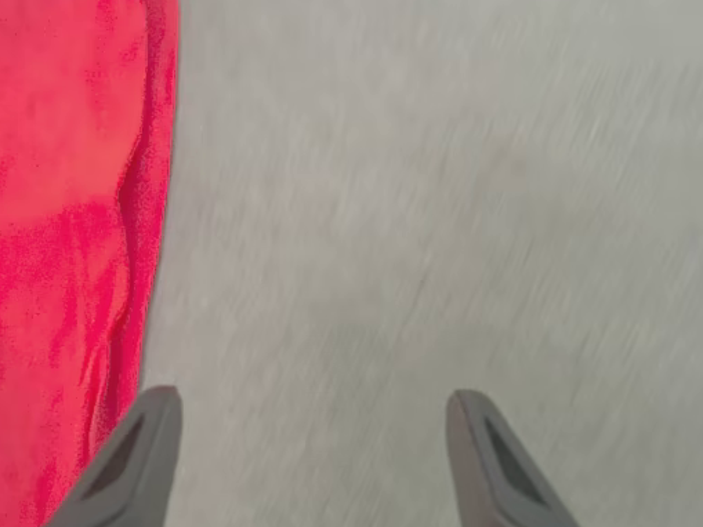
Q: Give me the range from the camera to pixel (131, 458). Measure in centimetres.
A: 8.7 cm.
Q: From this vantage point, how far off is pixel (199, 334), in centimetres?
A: 20.9 cm.
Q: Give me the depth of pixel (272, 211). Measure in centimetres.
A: 22.2 cm.
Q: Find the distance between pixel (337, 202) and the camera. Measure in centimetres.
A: 22.6 cm.
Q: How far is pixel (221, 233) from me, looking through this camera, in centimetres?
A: 21.8 cm.
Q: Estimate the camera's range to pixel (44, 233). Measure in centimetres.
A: 21.1 cm.
